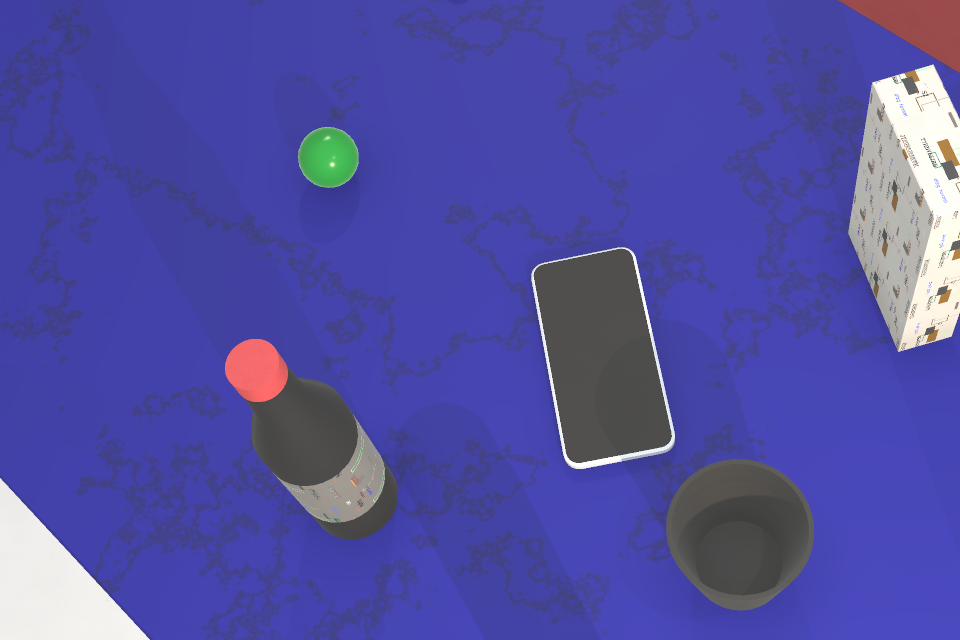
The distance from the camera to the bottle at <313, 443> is 31.8in.
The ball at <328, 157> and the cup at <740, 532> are 15.7in apart.
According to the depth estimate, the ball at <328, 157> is 40.5in from the camera.
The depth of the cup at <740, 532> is 35.4in.
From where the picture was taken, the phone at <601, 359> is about 37.8in away.
